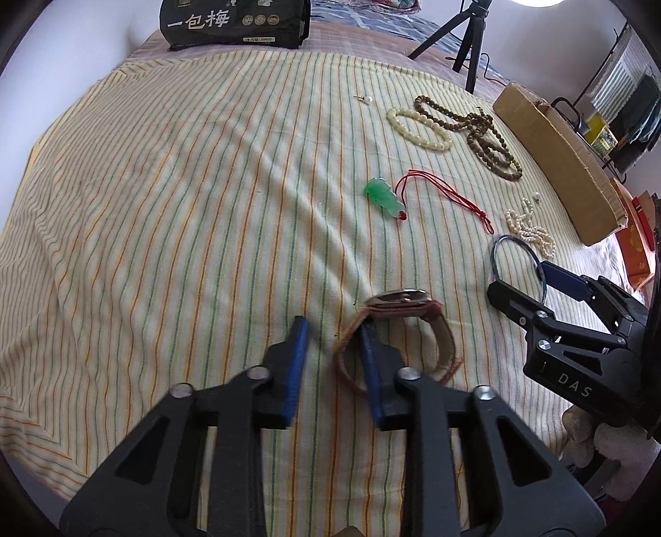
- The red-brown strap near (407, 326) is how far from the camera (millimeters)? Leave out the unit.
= 130
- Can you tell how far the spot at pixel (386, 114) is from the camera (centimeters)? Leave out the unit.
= 21.0
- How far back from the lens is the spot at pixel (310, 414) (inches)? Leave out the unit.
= 4.1
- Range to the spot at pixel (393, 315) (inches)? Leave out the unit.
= 4.5
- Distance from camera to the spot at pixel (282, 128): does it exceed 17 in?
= no
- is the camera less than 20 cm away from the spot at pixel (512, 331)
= yes
